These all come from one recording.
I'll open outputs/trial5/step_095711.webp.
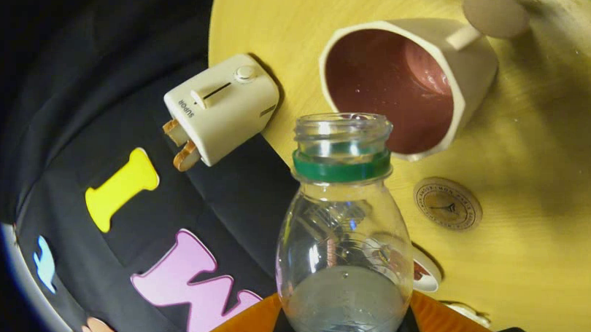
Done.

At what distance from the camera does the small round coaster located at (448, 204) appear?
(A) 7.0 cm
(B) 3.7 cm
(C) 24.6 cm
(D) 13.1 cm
C
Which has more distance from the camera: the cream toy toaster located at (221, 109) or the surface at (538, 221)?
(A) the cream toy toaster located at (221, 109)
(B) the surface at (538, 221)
A
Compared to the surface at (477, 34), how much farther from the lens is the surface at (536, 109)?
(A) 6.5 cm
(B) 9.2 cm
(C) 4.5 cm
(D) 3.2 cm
C
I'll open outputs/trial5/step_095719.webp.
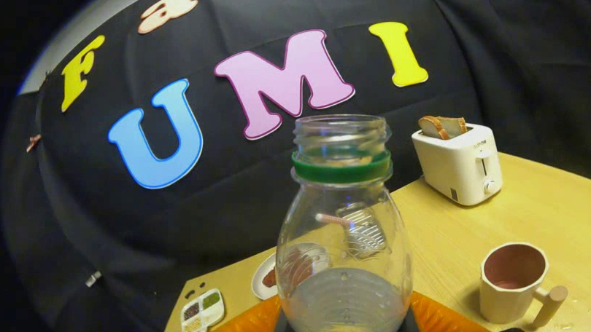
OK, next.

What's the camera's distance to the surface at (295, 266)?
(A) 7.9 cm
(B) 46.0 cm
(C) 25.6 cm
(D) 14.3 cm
A
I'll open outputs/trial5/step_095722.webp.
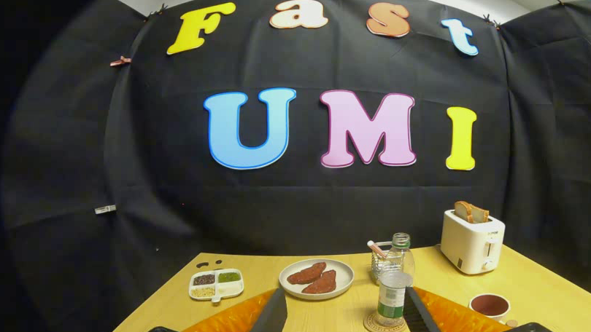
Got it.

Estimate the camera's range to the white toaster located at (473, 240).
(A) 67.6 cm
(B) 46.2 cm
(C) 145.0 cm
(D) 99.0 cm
B
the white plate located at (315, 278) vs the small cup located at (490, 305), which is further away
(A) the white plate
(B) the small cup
A
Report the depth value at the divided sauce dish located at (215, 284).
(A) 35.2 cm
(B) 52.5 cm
B
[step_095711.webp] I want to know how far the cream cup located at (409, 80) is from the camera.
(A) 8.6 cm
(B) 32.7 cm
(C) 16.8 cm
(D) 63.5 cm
C
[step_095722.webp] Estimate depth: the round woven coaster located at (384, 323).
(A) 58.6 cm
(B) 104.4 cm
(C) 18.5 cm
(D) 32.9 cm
D
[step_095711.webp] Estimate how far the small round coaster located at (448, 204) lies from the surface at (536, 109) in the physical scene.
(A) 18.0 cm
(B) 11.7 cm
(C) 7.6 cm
A
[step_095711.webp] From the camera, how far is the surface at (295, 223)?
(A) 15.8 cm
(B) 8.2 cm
B
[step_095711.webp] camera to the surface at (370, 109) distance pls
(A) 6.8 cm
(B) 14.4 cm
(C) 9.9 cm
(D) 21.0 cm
B
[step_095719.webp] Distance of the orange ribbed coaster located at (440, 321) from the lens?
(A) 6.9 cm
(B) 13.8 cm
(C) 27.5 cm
A
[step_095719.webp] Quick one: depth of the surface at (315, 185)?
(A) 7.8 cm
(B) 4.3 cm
A
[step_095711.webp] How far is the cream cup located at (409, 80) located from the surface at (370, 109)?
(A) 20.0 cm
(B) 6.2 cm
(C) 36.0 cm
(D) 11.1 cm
B
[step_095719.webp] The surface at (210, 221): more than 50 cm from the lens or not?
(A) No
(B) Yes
B
